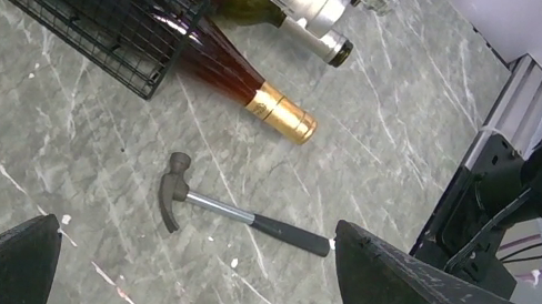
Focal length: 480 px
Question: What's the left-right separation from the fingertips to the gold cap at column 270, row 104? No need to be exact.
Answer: right by 2 inches

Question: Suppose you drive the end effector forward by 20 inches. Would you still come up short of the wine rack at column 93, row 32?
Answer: no

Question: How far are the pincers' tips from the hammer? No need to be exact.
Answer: 12 inches

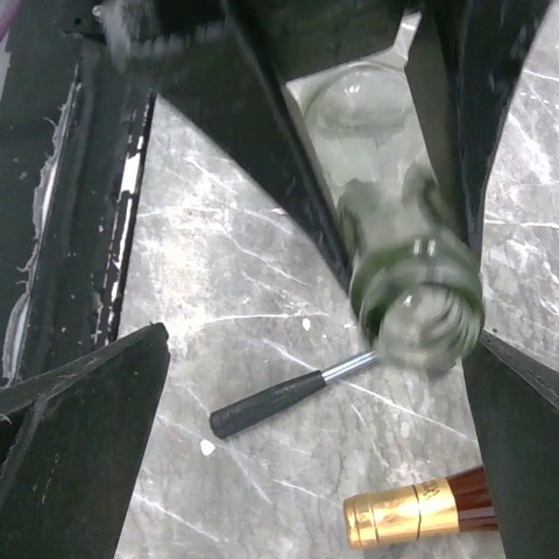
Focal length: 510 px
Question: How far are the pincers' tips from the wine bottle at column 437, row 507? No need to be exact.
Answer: 7 inches

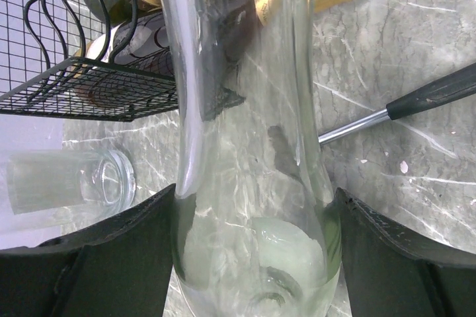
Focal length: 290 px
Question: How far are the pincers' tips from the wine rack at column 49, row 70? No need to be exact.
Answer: 6 inches

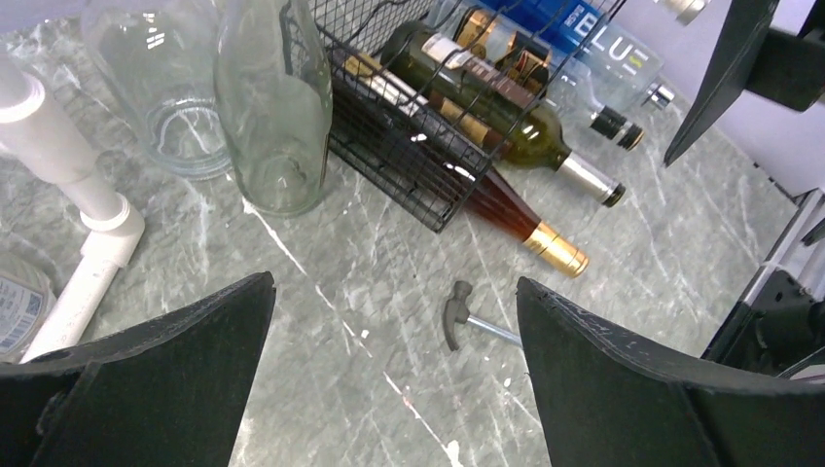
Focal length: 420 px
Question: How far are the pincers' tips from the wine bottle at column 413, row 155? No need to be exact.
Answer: 10 inches

